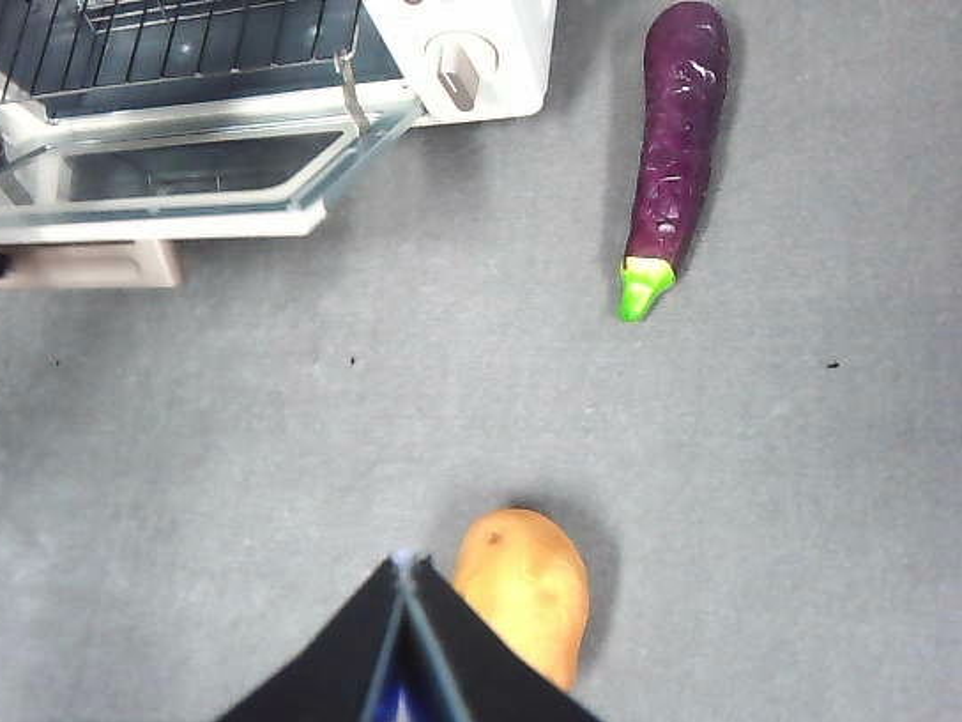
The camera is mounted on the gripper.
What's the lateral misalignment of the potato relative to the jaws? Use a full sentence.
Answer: The horizontal offset in the image from the tool tip to the potato is 5.0 centimeters right.
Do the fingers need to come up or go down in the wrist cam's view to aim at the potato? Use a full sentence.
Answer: In my own camera frame, to point at the potato I have to go down.
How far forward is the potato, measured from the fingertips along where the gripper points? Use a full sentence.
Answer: The approach depth from the fingertips to the potato is about 18.0 centimeters.
